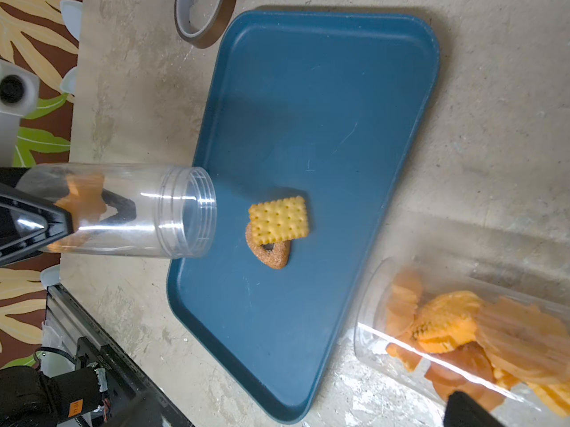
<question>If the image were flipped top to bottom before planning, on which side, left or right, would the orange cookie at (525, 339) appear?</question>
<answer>right</answer>
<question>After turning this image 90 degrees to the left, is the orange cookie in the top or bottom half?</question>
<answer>top</answer>
